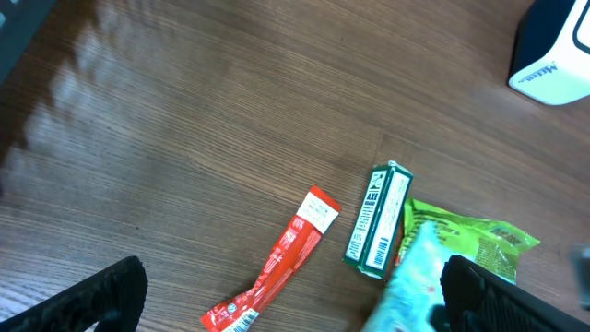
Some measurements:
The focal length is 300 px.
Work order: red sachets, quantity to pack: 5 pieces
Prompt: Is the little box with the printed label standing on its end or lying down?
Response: Lying down

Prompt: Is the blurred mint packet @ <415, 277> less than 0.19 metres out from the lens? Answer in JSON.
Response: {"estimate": false}

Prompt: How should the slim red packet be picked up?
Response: Grip it gently across its narrow width so the wrapper doesn't tear.

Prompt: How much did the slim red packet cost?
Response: The photo doesn't show its price, so I can't tell.

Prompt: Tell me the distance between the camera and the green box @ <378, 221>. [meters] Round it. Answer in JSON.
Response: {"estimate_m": 0.25}

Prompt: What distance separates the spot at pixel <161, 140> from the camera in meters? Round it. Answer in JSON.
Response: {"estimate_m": 0.25}

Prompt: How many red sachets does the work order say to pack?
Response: 5 pieces

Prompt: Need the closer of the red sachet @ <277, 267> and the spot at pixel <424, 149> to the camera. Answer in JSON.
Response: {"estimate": "red sachet @ <277, 267>"}

